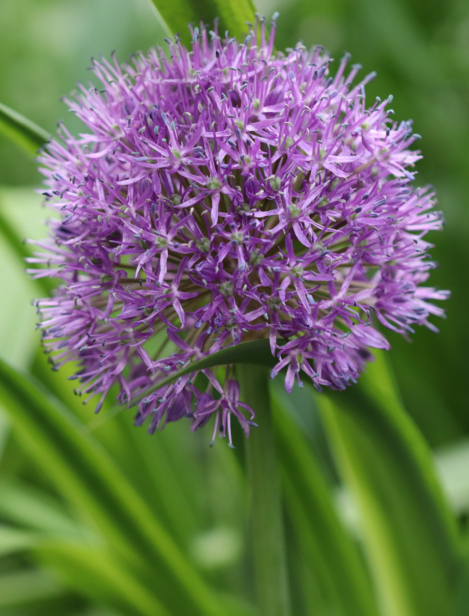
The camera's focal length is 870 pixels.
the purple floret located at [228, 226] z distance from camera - 0.211 m.
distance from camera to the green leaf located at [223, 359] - 0.196 m.
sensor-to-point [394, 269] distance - 0.231 m.
